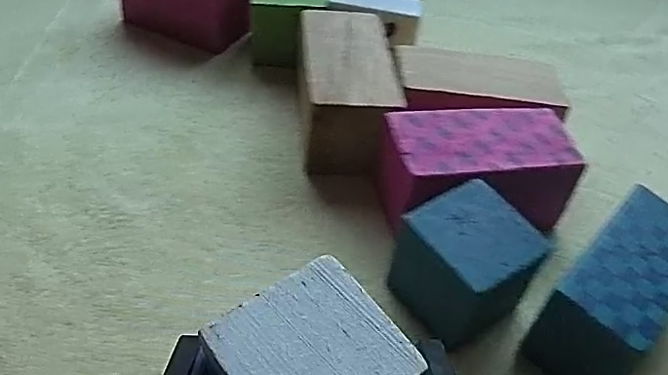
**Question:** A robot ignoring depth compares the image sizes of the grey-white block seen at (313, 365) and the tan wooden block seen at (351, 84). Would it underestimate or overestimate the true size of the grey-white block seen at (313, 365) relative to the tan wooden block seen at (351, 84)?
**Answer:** Overestimate

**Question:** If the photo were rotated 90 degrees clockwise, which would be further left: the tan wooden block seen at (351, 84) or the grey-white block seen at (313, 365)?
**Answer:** The grey-white block

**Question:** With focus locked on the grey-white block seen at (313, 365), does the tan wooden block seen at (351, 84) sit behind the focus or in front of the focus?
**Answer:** Behind the focus

